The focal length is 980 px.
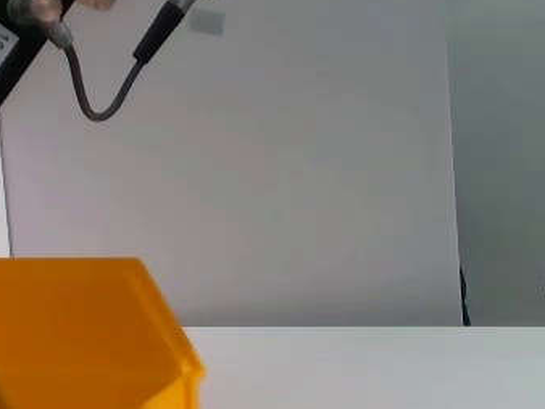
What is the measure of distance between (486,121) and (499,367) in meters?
1.80

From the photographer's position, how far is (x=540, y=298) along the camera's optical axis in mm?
2444

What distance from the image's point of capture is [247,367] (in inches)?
28.16

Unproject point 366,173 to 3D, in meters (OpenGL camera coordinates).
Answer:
(0.079, 0.026, -0.824)

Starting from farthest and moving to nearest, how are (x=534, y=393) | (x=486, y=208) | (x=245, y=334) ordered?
(x=486, y=208)
(x=245, y=334)
(x=534, y=393)

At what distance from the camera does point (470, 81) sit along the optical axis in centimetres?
239.9

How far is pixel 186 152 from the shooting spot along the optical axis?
0.85m

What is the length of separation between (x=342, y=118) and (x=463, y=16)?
165.5 cm

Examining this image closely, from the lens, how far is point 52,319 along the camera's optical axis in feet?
1.80

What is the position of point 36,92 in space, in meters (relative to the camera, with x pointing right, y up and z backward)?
(-0.208, 0.099, -0.874)

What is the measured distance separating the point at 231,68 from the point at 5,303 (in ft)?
1.13

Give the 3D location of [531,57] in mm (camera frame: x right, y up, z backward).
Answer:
(632, 361, -2370)

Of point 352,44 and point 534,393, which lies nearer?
point 534,393

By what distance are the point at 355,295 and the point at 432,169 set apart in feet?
0.41

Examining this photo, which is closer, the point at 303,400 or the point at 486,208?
the point at 303,400

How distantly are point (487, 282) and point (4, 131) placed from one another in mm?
1778

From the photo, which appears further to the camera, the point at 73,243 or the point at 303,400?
the point at 73,243

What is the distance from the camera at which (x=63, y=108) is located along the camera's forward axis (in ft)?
2.85

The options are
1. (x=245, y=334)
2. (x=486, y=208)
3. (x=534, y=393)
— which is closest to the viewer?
(x=534, y=393)

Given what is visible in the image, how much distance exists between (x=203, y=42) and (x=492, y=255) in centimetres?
174.5

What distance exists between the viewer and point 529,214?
95.33 inches

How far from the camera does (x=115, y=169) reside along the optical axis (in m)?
0.87

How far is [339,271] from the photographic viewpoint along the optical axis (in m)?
0.84
